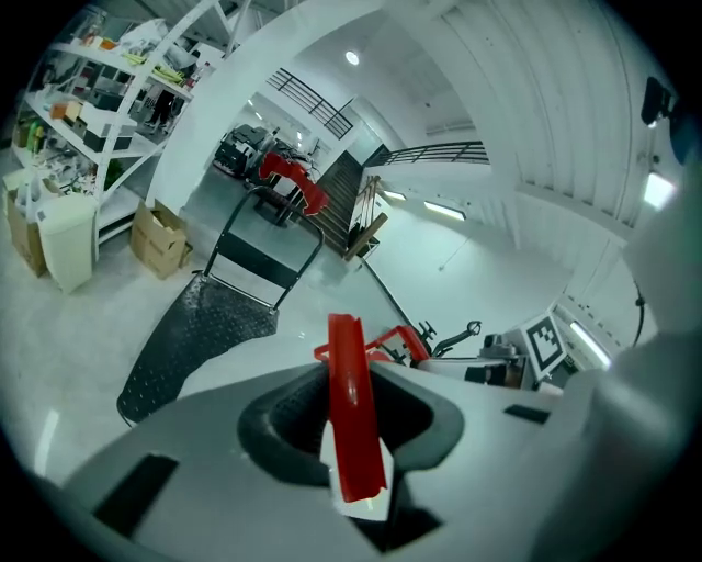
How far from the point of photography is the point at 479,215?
2.626 metres

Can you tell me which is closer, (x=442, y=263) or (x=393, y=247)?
(x=442, y=263)

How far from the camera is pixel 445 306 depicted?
269.7 centimetres

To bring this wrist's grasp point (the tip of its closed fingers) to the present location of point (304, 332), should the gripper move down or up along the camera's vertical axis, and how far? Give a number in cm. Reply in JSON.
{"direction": "down", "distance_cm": 40.8}

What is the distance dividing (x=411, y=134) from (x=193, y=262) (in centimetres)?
768.0

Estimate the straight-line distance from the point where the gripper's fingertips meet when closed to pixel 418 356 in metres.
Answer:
0.119

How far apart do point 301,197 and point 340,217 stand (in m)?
1.859

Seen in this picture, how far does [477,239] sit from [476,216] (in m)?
0.509

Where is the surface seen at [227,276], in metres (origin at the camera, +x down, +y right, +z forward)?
(-0.038, -0.966, 1.177)

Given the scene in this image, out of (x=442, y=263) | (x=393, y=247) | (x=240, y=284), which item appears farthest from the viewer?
(x=393, y=247)

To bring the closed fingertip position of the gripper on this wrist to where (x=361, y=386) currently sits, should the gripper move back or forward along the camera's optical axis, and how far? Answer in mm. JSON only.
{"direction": "back", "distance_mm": 27}

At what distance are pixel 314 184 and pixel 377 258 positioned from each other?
325.4cm

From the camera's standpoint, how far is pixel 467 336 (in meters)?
1.518

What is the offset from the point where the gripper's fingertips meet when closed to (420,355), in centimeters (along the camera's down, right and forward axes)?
(3.9, 8.4, 7.6)

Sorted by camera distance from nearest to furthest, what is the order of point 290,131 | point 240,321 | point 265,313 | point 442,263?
point 240,321, point 265,313, point 442,263, point 290,131

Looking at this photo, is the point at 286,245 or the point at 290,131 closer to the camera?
the point at 286,245

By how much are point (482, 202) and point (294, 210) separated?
3.208 m

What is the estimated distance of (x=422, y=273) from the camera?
3.402 m

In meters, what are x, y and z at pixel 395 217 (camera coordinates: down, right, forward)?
(-2.022, 1.564, 5.008)

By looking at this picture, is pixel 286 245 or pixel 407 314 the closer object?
pixel 286 245

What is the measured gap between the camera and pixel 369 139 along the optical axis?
599.8cm

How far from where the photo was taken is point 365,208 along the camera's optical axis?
167.82 inches

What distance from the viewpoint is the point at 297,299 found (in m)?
1.664

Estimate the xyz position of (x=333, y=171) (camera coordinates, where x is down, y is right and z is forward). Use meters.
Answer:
(-1.925, -0.223, 2.609)

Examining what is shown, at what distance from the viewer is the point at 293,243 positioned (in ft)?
6.958

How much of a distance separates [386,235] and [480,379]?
5.144 metres

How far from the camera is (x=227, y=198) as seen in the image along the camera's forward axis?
1.689 meters
